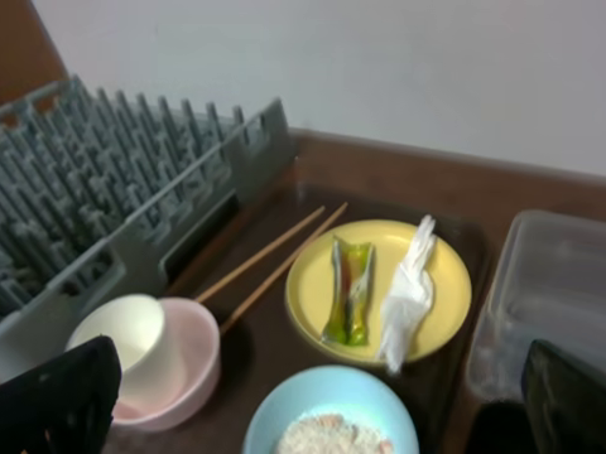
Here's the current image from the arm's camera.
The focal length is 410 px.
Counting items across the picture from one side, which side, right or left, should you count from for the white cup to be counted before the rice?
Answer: left
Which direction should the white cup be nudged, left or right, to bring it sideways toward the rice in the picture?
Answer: right
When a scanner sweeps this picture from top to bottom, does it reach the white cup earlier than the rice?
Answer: yes
